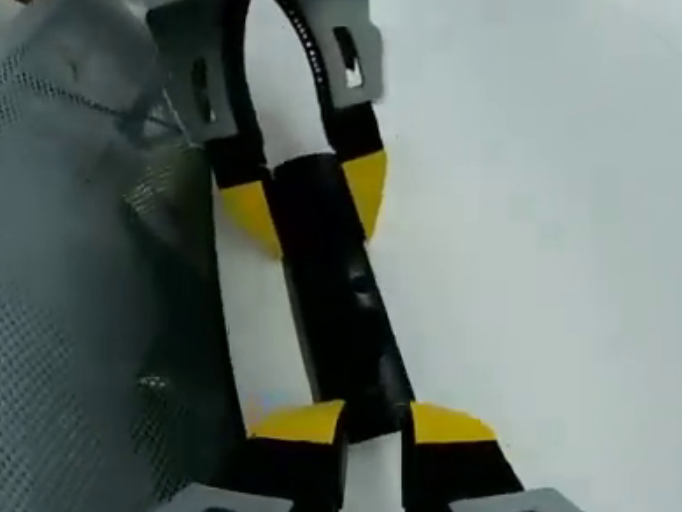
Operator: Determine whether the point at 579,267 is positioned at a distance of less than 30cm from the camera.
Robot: Yes.
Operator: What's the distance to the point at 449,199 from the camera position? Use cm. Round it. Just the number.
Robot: 20
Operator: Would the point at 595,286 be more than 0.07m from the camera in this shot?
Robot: Yes.
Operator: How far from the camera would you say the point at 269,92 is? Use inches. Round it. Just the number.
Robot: 10
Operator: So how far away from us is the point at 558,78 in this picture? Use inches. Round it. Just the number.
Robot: 10
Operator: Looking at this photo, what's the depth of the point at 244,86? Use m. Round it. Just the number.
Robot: 0.15
